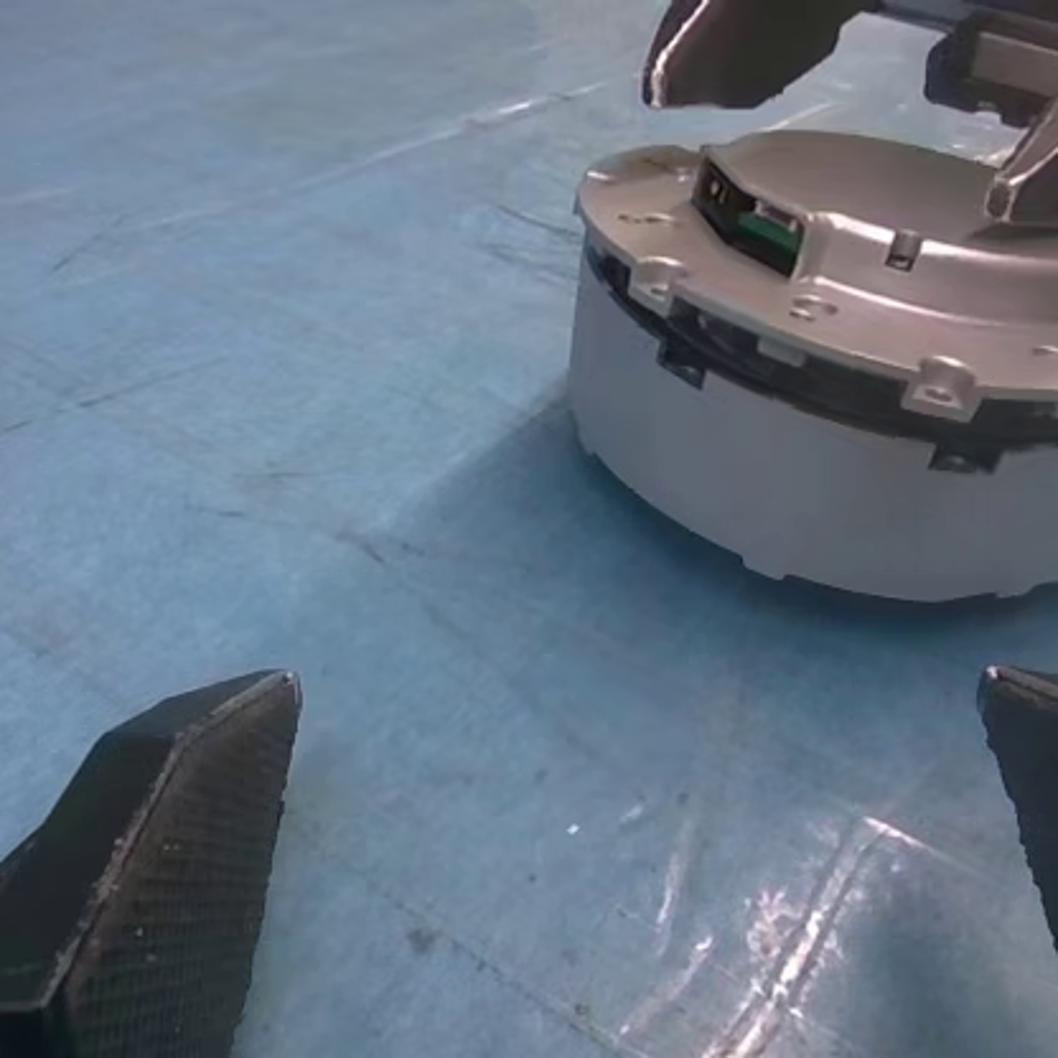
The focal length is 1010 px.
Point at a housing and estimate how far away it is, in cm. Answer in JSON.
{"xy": [858, 459], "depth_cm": 12.2}
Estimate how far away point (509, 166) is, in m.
0.265
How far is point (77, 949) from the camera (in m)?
0.061
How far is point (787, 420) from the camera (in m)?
0.123
